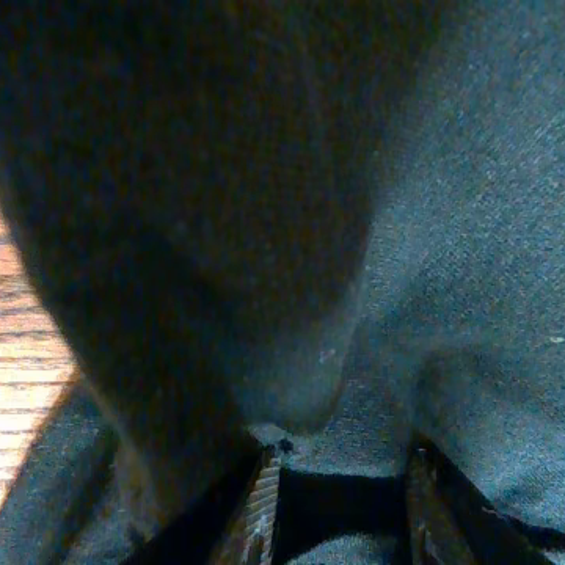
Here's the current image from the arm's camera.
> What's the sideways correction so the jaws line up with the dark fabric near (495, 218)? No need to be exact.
2 centimeters to the right
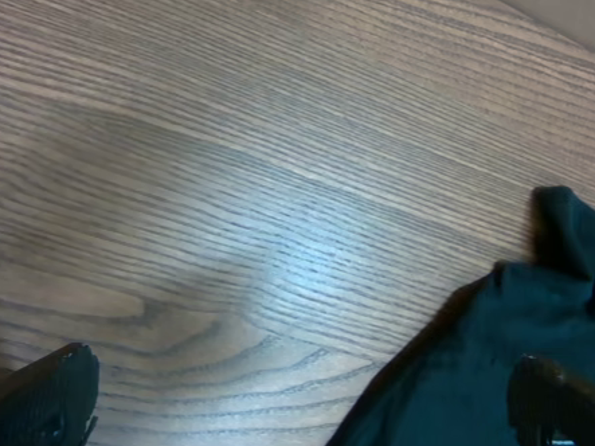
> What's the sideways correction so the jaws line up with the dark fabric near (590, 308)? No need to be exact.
19 centimeters to the right
